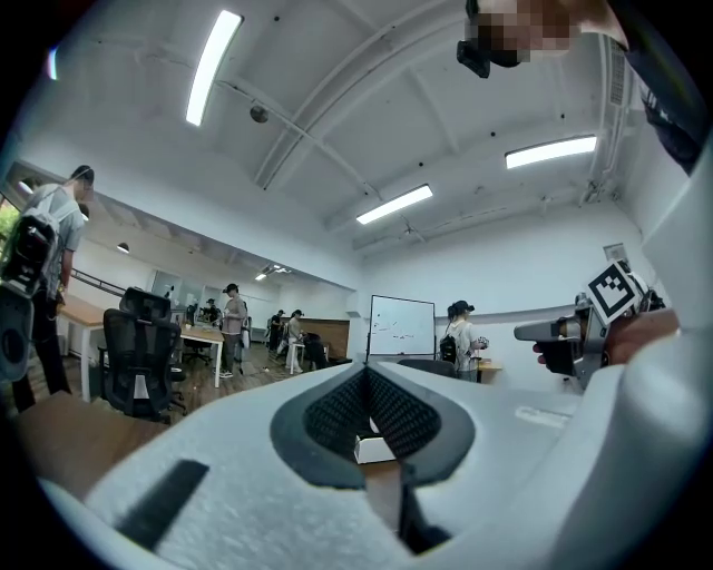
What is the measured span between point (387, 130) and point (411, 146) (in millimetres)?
387

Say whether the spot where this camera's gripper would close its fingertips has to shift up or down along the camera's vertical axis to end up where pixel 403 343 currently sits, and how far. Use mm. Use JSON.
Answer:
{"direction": "down", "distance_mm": 874}

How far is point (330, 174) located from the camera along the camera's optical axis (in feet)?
7.79

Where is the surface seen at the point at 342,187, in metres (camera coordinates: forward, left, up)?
(2.626, 0.293, 1.631)

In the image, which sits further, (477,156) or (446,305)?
(446,305)

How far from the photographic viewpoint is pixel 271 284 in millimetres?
5710

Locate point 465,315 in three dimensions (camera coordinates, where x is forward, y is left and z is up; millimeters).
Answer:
(1797, -1255, -389)

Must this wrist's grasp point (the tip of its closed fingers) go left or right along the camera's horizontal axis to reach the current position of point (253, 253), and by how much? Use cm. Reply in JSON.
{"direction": "left", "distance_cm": 168.8}

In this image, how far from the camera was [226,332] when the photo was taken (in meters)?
2.46

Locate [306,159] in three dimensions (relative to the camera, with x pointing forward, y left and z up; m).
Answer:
(2.124, 0.791, 1.853)

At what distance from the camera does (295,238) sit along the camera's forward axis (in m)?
2.96

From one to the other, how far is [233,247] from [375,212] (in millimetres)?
2211

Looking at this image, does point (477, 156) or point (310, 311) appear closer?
point (477, 156)

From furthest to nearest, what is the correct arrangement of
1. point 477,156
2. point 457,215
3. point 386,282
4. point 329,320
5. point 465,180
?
point 329,320, point 386,282, point 457,215, point 465,180, point 477,156

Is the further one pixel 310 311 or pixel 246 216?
pixel 310 311

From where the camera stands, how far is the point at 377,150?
6.355 ft

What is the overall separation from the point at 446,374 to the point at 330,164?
281.4 centimetres

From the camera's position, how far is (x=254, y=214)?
2.41 metres

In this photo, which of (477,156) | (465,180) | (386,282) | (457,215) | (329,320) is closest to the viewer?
(477,156)

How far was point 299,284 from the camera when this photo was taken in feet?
18.60

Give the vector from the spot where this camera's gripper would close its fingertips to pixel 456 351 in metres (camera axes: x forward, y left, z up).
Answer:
(1.516, -1.050, -0.697)

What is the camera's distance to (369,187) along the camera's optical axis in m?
2.08

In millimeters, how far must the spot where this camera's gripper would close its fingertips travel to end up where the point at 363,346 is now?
3655

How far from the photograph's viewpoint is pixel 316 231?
10.918 ft

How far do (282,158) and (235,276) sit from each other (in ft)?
14.74

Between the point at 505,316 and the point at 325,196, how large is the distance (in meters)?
3.61

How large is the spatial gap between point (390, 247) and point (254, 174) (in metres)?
3.13
